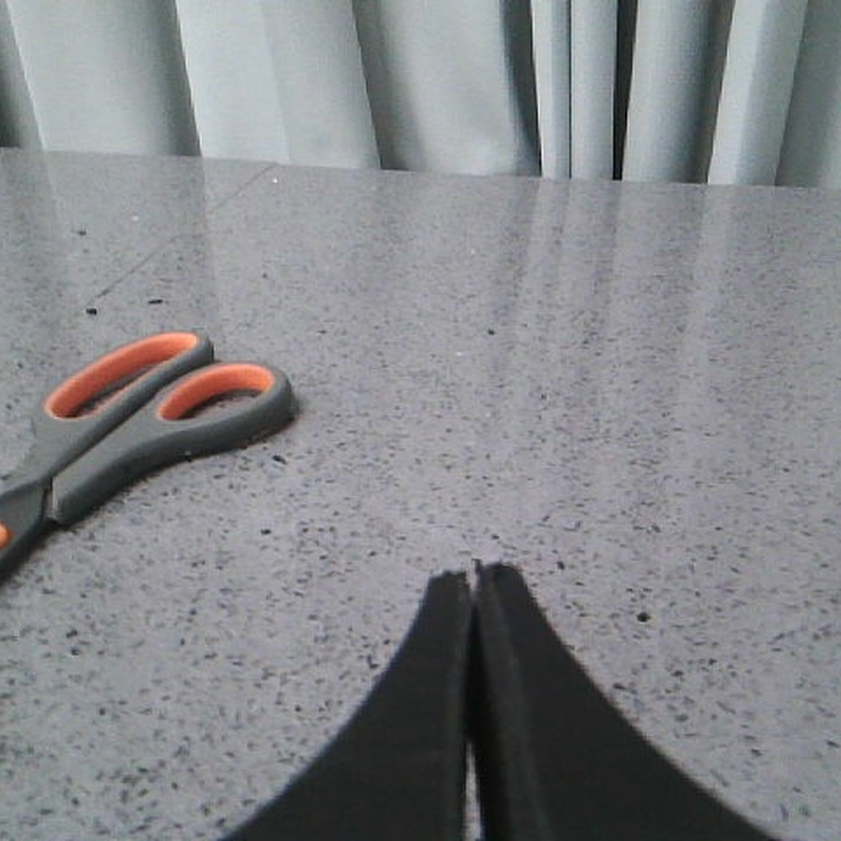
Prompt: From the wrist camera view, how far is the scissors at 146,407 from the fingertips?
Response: 8.1 inches

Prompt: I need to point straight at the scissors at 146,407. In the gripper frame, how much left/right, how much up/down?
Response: left 4.3 inches and down 1.2 inches

